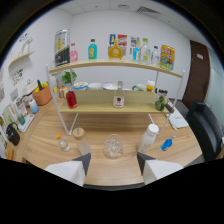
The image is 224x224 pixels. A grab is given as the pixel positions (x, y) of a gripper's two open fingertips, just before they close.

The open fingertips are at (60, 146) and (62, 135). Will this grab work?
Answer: Yes

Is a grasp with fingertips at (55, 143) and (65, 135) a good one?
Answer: Yes

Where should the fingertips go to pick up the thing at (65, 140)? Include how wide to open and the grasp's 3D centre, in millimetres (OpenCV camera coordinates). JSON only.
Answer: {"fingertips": [[54, 142], [68, 140]], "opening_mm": 70, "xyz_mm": [-209, 118, 299]}

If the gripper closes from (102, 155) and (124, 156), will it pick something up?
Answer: No

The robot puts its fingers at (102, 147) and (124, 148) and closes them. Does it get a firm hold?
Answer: Yes

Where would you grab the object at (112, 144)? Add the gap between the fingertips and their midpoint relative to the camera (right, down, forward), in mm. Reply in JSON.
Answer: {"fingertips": [[102, 145], [125, 147]], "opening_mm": 89, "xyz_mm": [6, 133, 319]}

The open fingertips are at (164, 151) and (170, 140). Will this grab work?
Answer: Yes

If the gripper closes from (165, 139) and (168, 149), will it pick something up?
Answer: Yes

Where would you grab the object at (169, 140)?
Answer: [[165, 139], [169, 150]]

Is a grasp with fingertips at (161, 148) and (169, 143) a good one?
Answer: No

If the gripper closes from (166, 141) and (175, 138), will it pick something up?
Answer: Yes

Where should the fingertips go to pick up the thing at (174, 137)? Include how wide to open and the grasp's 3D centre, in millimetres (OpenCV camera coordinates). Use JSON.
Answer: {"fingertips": [[169, 135], [172, 145]], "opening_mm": 58, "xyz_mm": [263, 122, 310]}

